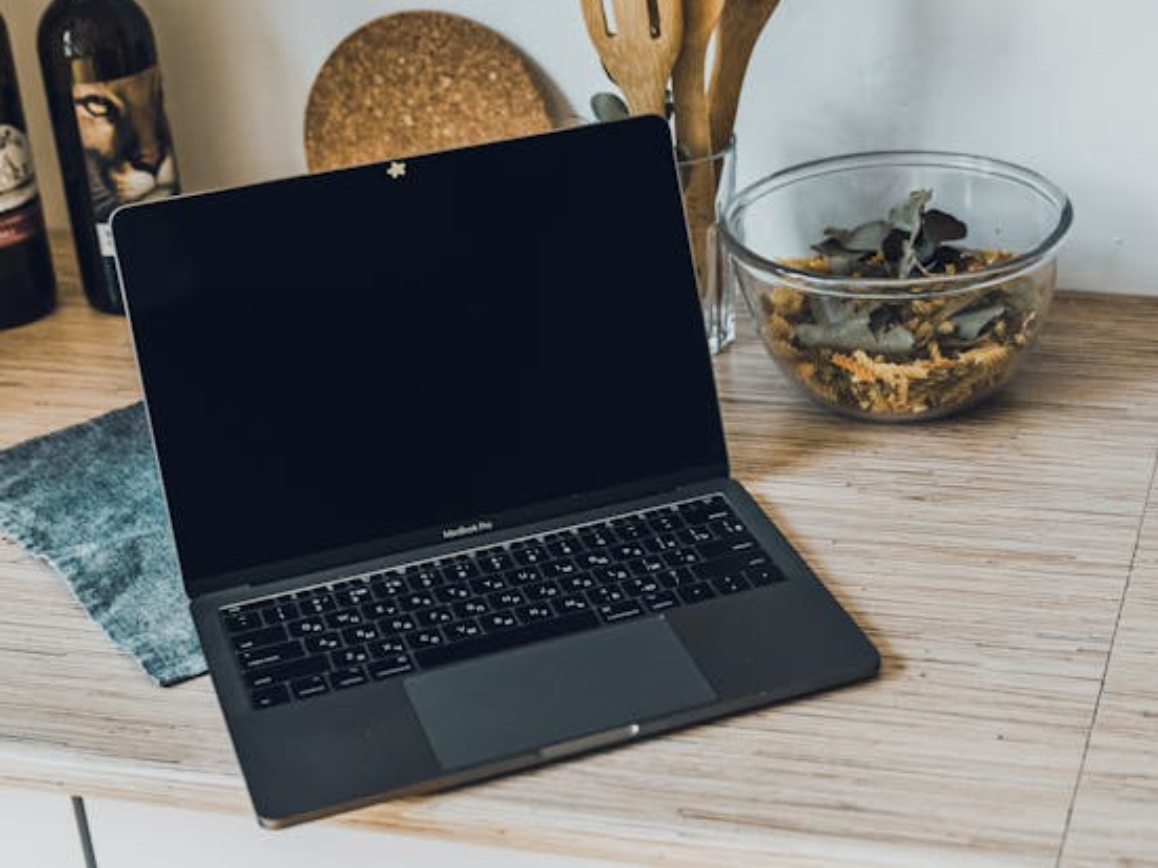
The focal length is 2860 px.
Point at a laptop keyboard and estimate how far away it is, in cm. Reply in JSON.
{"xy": [492, 597], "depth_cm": 144.9}
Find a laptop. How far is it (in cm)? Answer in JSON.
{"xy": [459, 471], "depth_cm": 150.6}
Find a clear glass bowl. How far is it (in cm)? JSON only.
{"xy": [885, 312], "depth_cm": 159.2}
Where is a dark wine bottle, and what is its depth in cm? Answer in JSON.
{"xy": [97, 83], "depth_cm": 172.7}
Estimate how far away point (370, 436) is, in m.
1.492
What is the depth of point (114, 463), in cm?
160.6
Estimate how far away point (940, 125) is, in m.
1.768
